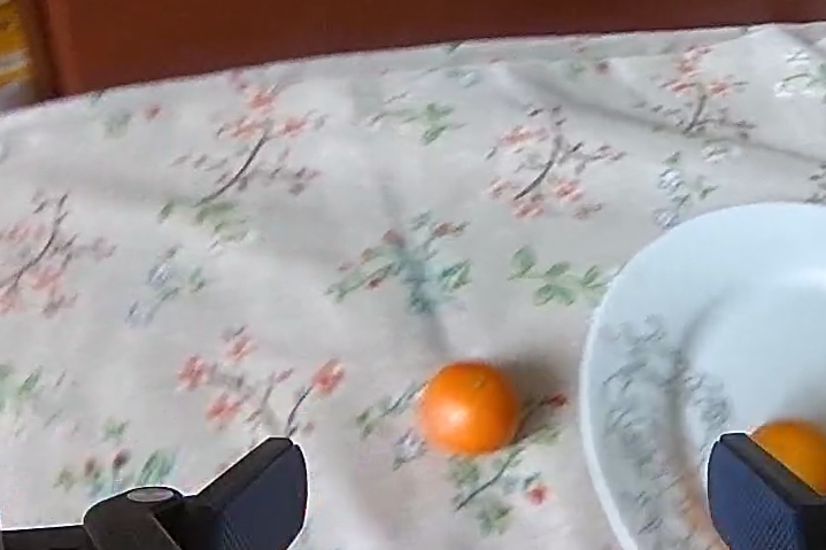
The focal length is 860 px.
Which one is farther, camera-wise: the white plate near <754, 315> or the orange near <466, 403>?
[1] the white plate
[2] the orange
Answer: 1
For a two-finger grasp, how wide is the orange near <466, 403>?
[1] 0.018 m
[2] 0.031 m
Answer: 2
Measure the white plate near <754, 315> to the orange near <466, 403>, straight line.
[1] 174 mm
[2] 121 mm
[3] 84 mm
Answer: 2
